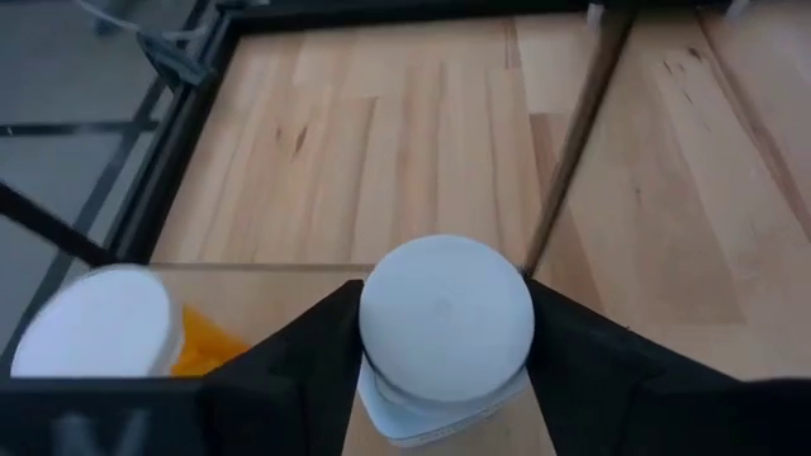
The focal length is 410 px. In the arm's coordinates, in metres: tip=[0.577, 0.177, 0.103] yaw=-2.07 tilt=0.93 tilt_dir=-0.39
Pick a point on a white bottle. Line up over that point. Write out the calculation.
White bottle: pixel (446, 316)
Where the gripper would land: (446, 303)
Gap right in the picture ~ 0.002 m
Gap up in the picture ~ -0.012 m
Picture right, in the arm's axes = (cos(yaw), sin(yaw)) = (cos(-2.07), sin(-2.07)) = (-0.479, -0.878)
Picture up, in the arm's axes = (-sin(yaw), cos(yaw)) = (0.878, -0.479)
Move = gap right * picture right + gap up * picture up = 0.002 * (-0.479, -0.878) + (-0.012) * (0.878, -0.479) = (-0.011, 0.004) m
Goal = tip + move = (0.577, 0.177) + (-0.011, 0.004) = (0.566, 0.181) m
Length of the move = sqrt((-0.011)**2 + 0.004**2) = 0.012 m
Already lined up (within 0.02 m)? 0.012 < 0.02, so yes
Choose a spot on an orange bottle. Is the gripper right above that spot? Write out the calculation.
Orange bottle: pixel (107, 332)
Where the gripper would land: (446, 303)
Gap right in the picture ~ -0.088 m
Gap up in the picture ~ -0.008 m
Picture right, in the arm's axes = (cos(yaw), sin(yaw)) = (cos(-2.07), sin(-2.07)) = (-0.479, -0.878)
Picture up, in the arm's axes = (-sin(yaw), cos(yaw)) = (0.878, -0.479)
Move = gap right * picture right + gap up * picture up = -0.088 * (-0.479, -0.878) + (-0.008) * (0.878, -0.479) = (0.035, 0.081) m
Goal = tip + move = (0.577, 0.177) + (0.035, 0.081) = (0.612, 0.258) m
Length of the move = sqrt(0.035**2 + 0.081**2) = 0.088 m
Lined up (within 0.02 m)? 0.088 >= 0.02, so no
